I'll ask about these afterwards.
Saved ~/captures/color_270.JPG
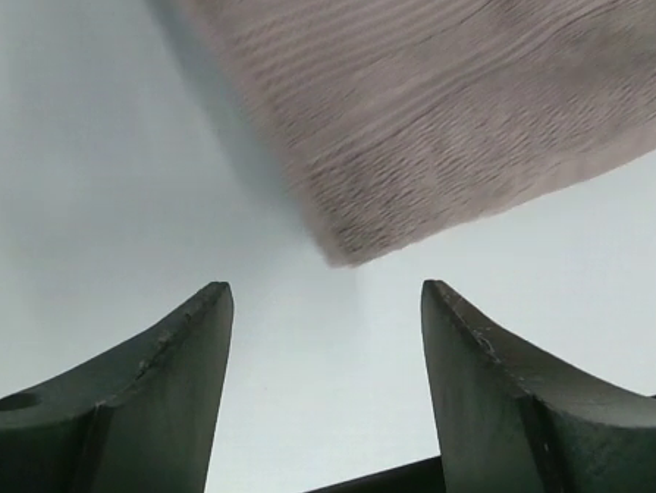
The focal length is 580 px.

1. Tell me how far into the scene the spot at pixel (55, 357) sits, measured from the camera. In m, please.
0.186 m
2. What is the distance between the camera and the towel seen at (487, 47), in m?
0.204 m
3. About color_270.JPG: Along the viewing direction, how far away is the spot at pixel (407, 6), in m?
0.192 m
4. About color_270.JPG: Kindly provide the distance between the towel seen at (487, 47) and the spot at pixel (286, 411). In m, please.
0.154 m
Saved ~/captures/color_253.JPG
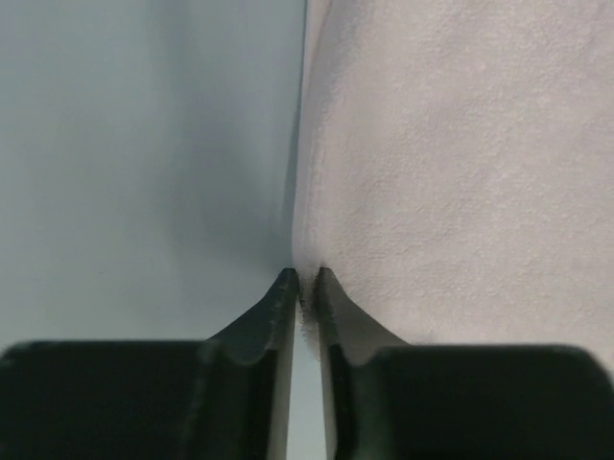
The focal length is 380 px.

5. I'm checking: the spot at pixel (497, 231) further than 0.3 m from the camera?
nope
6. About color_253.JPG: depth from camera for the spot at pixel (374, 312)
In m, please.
0.155 m
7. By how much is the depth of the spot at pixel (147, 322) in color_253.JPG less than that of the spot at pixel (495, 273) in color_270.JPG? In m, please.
0.081 m
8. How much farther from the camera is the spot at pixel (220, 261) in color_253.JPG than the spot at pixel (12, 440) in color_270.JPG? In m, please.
0.099 m
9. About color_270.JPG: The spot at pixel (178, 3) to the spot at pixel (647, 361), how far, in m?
0.261 m
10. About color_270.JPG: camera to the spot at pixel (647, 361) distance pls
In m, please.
0.276 m
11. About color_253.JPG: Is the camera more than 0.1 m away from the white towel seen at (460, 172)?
yep
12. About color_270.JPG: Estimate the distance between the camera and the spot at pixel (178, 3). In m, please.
0.169 m
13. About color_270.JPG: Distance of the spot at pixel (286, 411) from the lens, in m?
0.219 m
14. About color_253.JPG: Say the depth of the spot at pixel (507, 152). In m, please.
0.140 m
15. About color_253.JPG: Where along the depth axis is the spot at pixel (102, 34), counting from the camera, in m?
0.125 m
